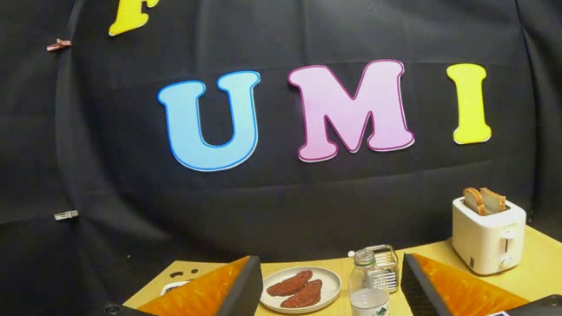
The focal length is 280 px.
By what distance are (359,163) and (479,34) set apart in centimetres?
69.0

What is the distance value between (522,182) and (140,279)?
57.05 inches

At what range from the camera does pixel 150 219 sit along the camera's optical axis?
0.847m

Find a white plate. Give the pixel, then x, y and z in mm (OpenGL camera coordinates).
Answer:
[301,290], at (33, -346, -584)

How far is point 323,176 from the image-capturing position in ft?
2.573

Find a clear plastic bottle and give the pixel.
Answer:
(369, 309)

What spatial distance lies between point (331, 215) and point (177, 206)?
461mm

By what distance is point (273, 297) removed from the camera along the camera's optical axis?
57.8 centimetres

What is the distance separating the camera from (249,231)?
0.813m

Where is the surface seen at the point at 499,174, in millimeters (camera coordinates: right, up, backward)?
(731, -78, -757)

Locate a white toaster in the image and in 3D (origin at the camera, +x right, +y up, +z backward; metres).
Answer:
(488,235), at (0.414, -0.195, -0.451)

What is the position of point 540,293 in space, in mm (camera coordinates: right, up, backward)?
(480, -327, -314)

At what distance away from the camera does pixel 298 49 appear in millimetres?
768

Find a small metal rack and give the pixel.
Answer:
(386,265)

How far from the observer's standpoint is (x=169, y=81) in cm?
79.6

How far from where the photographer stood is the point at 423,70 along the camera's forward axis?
0.750m

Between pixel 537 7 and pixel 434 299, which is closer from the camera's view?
pixel 434 299

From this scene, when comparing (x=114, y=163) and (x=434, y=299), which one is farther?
(x=114, y=163)

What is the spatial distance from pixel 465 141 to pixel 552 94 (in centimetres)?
46.9

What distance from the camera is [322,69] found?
76.1cm
